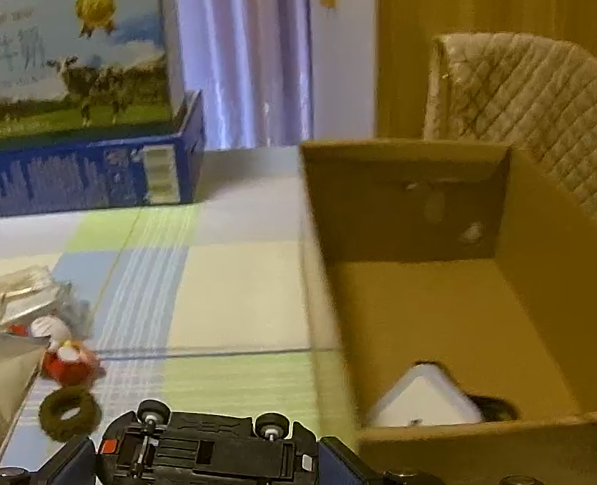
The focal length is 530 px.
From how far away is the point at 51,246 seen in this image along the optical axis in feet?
1.892

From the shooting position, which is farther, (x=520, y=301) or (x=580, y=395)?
(x=520, y=301)

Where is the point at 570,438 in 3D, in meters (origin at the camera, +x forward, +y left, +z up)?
(0.200, -0.121, -0.078)

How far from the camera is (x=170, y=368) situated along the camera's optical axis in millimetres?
409

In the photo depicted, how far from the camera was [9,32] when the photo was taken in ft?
1.724

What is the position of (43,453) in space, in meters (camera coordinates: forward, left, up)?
(0.326, 0.177, -0.148)

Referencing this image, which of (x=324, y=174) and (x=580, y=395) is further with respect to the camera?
(x=324, y=174)

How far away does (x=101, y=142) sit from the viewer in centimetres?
60.5

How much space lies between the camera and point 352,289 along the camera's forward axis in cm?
49.9

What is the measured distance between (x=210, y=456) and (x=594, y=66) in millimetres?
876

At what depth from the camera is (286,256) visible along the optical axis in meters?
0.553

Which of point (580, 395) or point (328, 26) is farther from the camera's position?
point (328, 26)

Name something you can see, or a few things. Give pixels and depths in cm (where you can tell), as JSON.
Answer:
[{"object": "padded chair", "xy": [543, 111], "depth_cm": 76.8}, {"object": "open cardboard box", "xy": [535, 283], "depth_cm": 45.5}, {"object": "brown hair tie", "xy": [68, 411]}, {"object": "black toy car", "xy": [206, 458], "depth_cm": 13.2}]

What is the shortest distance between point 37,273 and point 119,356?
5.57 inches

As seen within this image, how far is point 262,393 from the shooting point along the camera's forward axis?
38.9 cm

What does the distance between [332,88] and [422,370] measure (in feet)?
3.201

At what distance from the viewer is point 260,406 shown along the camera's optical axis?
14.86 inches

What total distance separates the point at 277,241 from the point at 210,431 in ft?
1.455
